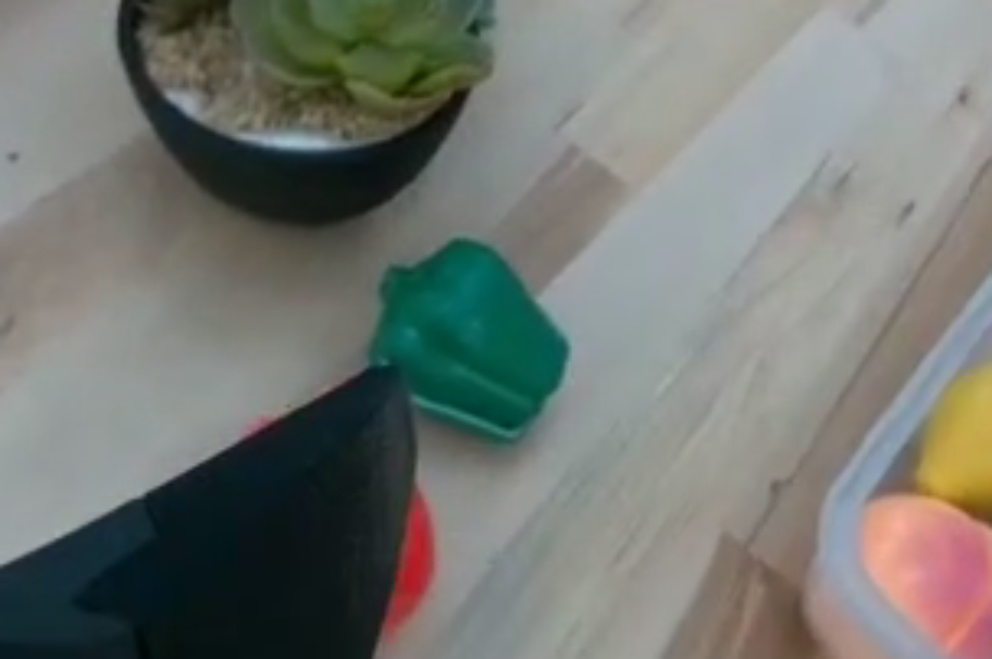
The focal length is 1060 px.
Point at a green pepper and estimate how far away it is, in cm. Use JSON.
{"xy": [468, 337], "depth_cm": 28.6}
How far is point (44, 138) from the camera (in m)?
0.329
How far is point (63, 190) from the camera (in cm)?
32.1
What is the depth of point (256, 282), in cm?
32.1
